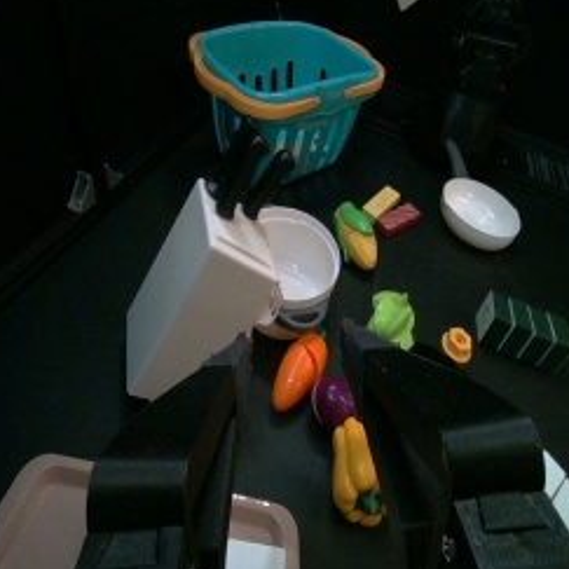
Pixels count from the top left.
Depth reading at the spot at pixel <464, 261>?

53.5cm

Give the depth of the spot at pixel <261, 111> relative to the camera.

43.6cm

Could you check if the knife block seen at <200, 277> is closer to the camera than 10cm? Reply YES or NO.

NO

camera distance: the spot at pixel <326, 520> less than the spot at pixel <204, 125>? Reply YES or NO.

YES

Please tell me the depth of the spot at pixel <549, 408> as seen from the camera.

40.4cm

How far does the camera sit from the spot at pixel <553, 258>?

57.2cm

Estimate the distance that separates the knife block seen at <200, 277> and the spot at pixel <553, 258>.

57.4cm

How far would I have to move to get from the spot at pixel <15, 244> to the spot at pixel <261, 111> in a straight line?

30.0cm

